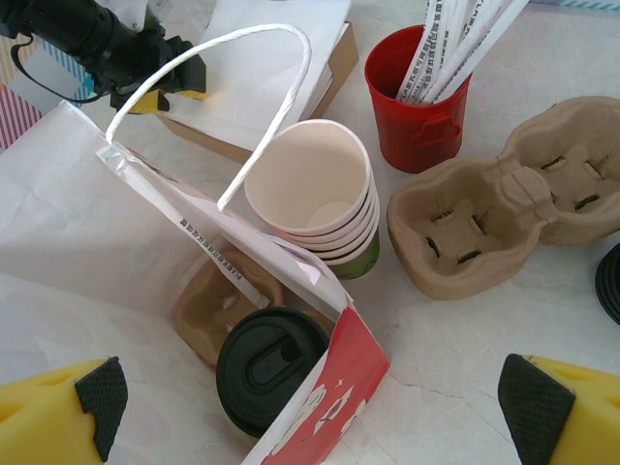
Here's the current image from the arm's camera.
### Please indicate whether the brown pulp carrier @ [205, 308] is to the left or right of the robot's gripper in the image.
left

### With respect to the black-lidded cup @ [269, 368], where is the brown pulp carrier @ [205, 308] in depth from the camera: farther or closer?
farther

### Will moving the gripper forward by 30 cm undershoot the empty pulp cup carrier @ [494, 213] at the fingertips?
no

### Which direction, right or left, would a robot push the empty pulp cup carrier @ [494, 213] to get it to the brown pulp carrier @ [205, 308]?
left

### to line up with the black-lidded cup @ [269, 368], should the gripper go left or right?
left

